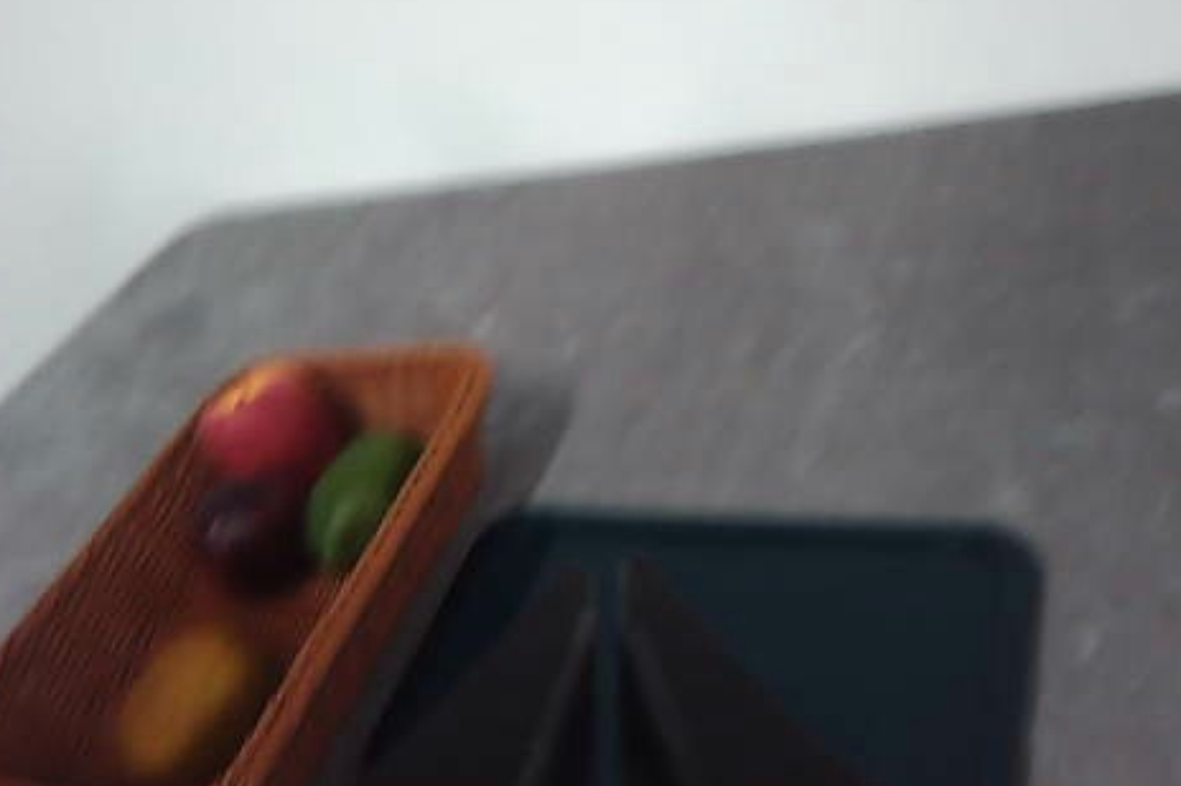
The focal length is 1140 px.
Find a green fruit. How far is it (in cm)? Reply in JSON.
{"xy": [357, 492], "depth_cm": 56.7}
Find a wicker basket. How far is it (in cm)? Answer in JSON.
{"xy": [24, 759], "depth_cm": 53.8}
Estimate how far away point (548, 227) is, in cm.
84.2
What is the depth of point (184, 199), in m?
1.078
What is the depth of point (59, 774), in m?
0.543
